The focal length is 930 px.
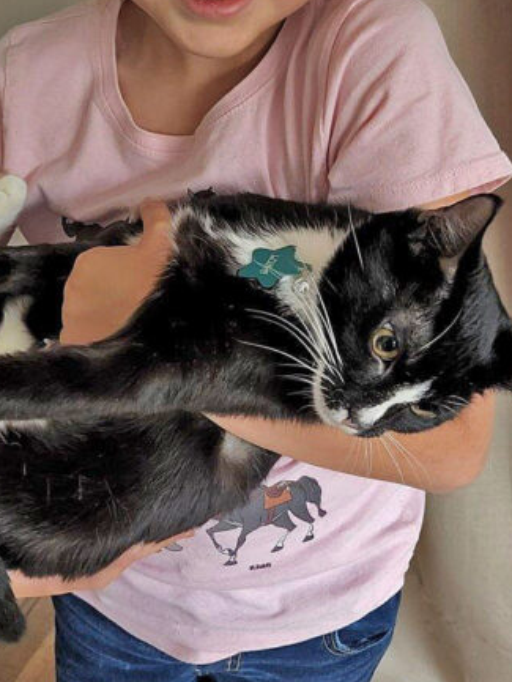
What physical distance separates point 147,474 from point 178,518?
0.16 ft

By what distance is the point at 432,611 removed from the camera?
51.3 inches

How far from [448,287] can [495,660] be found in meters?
0.79

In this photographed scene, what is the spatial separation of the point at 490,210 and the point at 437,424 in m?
0.19

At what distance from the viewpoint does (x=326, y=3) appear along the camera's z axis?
2.21ft

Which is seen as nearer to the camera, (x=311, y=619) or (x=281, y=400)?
(x=281, y=400)

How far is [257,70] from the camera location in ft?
2.24

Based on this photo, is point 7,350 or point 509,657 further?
point 509,657

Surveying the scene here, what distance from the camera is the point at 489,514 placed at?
1.12m

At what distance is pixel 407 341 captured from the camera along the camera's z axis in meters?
0.64

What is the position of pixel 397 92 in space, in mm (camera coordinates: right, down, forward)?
(97, -170, 618)

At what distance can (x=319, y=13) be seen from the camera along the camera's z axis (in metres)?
0.68

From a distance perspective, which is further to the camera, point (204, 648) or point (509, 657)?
point (509, 657)

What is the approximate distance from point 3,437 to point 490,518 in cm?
64

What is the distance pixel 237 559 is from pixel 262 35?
0.44 meters

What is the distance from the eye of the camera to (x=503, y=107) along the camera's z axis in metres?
0.87

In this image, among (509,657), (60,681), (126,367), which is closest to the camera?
(126,367)

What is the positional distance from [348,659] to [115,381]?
465 mm

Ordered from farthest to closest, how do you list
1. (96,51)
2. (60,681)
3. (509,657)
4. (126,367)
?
1. (509,657)
2. (60,681)
3. (96,51)
4. (126,367)

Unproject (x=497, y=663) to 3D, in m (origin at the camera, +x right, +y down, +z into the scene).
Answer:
(0.32, 0.42, 1.26)

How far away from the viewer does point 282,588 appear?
2.78 feet

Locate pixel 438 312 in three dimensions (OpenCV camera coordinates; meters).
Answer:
(0.13, -0.02, 0.64)

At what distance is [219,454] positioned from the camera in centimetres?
73
